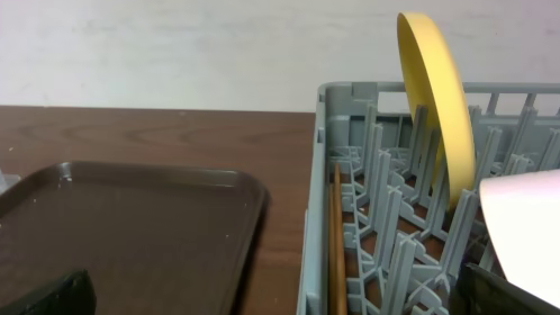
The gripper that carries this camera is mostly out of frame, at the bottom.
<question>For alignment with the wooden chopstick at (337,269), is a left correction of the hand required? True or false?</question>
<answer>false</answer>
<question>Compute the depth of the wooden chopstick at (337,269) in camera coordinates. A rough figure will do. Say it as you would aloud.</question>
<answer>two hundred eighty-nine millimetres</answer>
